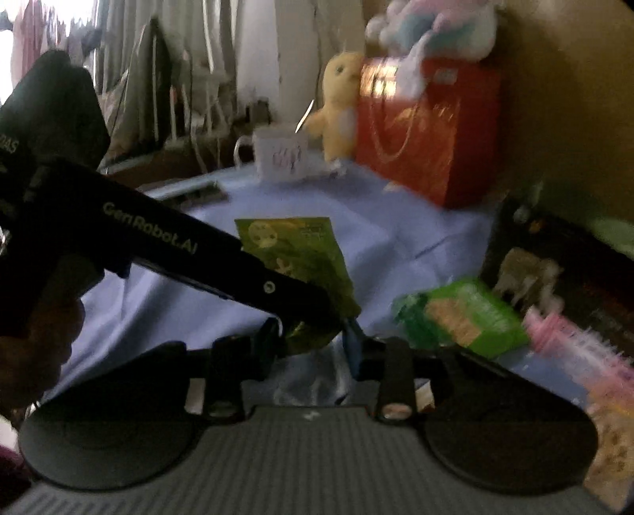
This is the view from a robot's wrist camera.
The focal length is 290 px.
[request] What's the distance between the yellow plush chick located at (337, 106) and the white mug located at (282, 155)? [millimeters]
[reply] 167
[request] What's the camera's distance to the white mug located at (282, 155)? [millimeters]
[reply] 424
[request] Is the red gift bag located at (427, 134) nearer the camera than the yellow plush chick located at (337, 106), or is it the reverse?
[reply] red gift bag
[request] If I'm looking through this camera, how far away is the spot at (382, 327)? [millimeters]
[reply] 187
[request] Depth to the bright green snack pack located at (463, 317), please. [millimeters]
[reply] 164
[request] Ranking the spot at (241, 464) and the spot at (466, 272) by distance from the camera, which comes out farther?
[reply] spot at (466, 272)
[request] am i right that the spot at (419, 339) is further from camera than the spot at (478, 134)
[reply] No.
